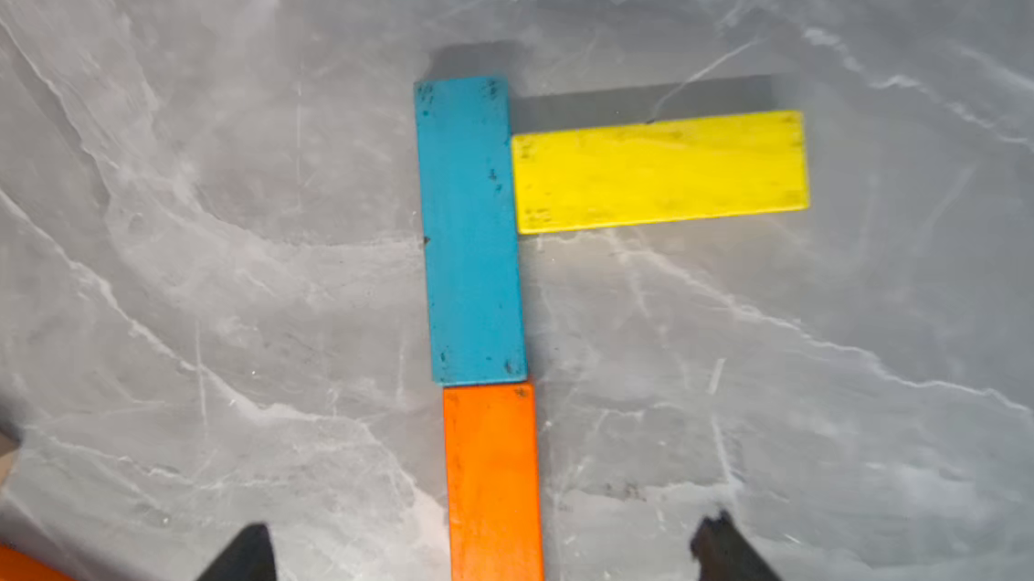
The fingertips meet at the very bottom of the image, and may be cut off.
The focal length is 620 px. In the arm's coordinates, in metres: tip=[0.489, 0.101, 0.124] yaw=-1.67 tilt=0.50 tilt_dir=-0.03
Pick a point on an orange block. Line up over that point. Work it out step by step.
Orange block: pixel (492, 423)
Spot straight below the gripper: (504, 392)
Gap right in the picture ≈ -0.004 m
Gap up in the picture ≈ -0.009 m
Picture right, in the arm's axes = (cos(yaw), sin(yaw)) = (cos(-1.67), sin(-1.67)) = (-0.099, -0.995)
Picture up, in the arm's axes = (-sin(yaw), cos(yaw)) = (0.995, -0.099)
Move = gap right × picture right + gap up × picture up = -0.004 × (-0.099, -0.995) + (-0.009) × (0.995, -0.099) = (-0.009, 0.005) m
New position = tip + move = (0.489, 0.101) + (-0.009, 0.005) = (0.480, 0.106) m
Distance to move = √((-0.009)² + 0.005²) = 0.010 m
Lined up already (within 0.02 m)? 0.010 < 0.02, so yes
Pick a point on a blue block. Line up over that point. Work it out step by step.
Blue block: pixel (468, 233)
Spot straight below the gripper: (504, 392)
Gap right in the picture ≈ -0.012 m
Gap up in the picture ≈ 0.046 m
Picture right, in the arm's axes = (cos(yaw), sin(yaw)) = (cos(-1.67), sin(-1.67)) = (-0.099, -0.995)
Picture up, in the arm's axes = (-sin(yaw), cos(yaw)) = (0.995, -0.099)
Move = gap right × picture right + gap up × picture up = -0.012 × (-0.099, -0.995) + 0.046 × (0.995, -0.099) = (0.047, 0.007) m
New position = tip + move = (0.489, 0.101) + (0.047, 0.007) = (0.536, 0.108) m
Distance to move = √(0.047² + 0.007²) = 0.048 m
Lined up already (within 0.02 m)? 0.048 ≥ 0.02, so no
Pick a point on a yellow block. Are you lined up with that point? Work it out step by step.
Yellow block: pixel (693, 168)
Spot straight below the gripper: (504, 392)
Gap right in the picture ≈ 0.059 m
Gap up in the picture ≈ 0.065 m
Picture right, in the arm's axes = (cos(yaw), sin(yaw)) = (cos(-1.67), sin(-1.67)) = (-0.099, -0.995)
Picture up, in the arm's axes = (-sin(yaw), cos(yaw)) = (0.995, -0.099)
Move = gap right × picture right + gap up × picture up = 0.059 × (-0.099, -0.995) + 0.065 × (0.995, -0.099) = (0.059, -0.065) m
New position = tip + move = (0.489, 0.101) + (0.059, -0.065) = (0.548, 0.036) m
Distance to move = √(0.059² + (-0.065)²) = 0.088 m
Lined up (within 0.02 m)? 0.088 ≥ 0.02, so no
